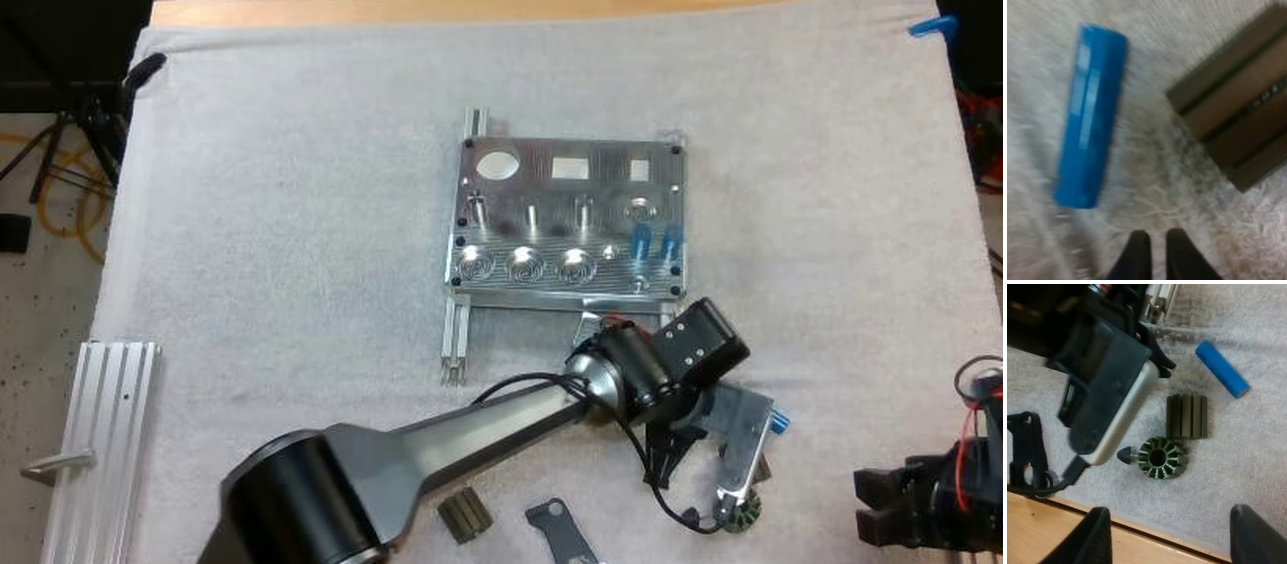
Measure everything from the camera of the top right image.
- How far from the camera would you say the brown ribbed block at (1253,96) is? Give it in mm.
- 93 mm
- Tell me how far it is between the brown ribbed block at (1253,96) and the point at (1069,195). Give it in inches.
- 3.0 in
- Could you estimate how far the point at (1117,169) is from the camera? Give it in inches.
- 5.6 in
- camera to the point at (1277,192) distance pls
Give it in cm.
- 12.7 cm
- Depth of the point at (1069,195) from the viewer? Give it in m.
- 0.132 m
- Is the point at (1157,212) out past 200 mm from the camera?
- no
